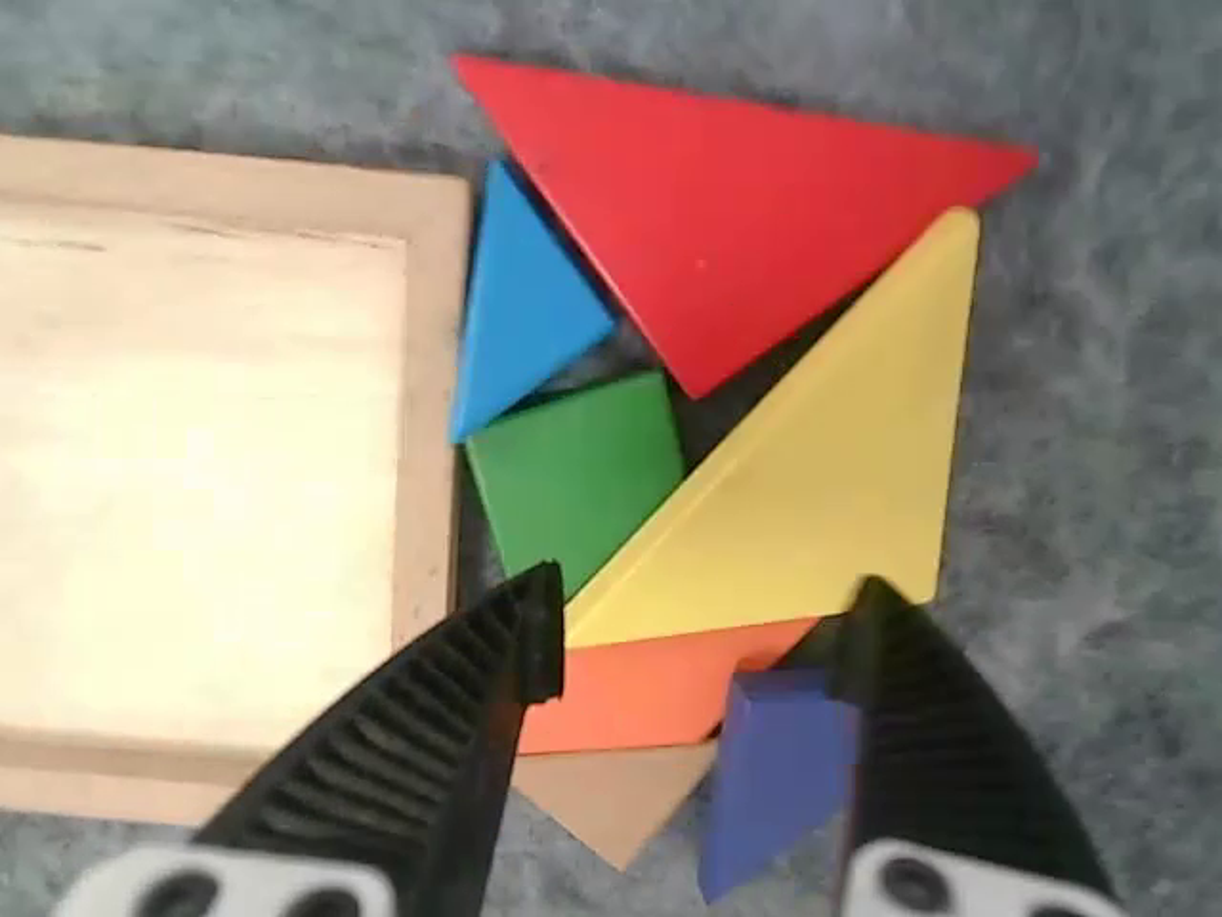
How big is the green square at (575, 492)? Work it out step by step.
Physical span ~ 3.5 cm
Endpoints: (491, 521), (679, 458)
Apparent span = sqrt((679 - 491)**2 + (521 - 458)**2) = 198 px
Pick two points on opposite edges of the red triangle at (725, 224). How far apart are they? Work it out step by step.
Physical span ~ 4.9 cm
Endpoints: (696, 397), (746, 101)
Apparent span = sqrt((746 - 696)**2 + (397 - 101)**2) = 300 px
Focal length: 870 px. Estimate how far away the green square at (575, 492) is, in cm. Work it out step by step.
Depth = focal length * physical span / apparent span = 870 * 3.5 / 198 = 15.4 cm
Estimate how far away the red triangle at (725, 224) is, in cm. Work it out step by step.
Depth = focal length * physical span / apparent span = 870 * 4.9 / 300 = 14.2 cm
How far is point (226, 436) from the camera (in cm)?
16.0
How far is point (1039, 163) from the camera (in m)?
0.147
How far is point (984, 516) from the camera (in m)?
0.159
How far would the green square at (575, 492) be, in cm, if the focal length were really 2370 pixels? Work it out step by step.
Depth = focal length * physical span / apparent span = 2370 * 3.5 / 198 = 41.9 cm
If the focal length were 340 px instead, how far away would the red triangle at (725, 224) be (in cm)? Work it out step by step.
Depth = focal length * physical span / apparent span = 340 * 4.9 / 300 = 5.6 cm
